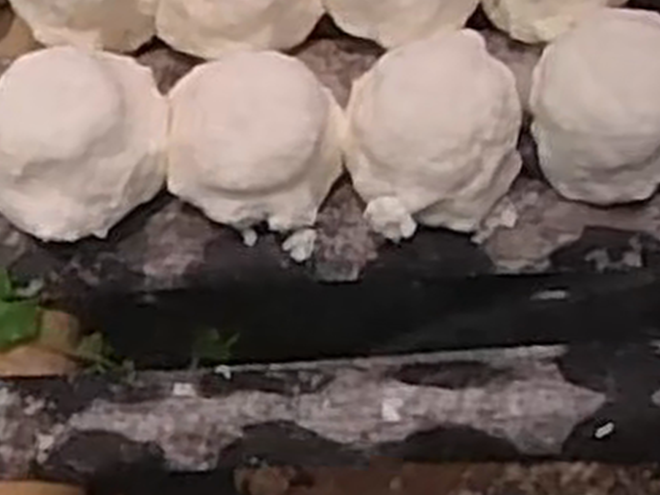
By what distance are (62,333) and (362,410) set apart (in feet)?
0.433

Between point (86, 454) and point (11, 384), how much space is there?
42 mm

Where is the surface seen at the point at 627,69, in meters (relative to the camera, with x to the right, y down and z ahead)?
(0.109, -0.066, 0.452)

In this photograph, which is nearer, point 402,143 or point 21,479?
point 402,143

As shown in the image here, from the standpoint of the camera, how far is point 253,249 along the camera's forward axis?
511 millimetres

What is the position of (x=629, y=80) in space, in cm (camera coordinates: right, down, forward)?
(11.0, -6.1, 45.1)

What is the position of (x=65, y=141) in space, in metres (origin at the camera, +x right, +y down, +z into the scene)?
(-0.097, -0.039, 0.464)

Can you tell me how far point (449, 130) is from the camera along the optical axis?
46.2 cm

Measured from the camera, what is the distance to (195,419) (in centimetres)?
49.5

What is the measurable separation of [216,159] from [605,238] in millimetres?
158

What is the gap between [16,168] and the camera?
47.3cm

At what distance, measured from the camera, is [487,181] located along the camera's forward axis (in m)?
0.474

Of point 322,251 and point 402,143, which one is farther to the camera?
point 322,251

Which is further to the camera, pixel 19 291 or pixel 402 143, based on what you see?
pixel 19 291

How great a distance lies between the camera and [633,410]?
0.483 metres

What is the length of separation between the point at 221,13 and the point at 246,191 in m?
0.072

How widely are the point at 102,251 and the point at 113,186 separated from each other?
0.039m

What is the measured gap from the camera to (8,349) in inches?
20.33

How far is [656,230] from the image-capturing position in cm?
49.4

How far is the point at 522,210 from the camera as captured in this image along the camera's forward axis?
1.647ft

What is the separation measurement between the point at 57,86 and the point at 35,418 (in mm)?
130
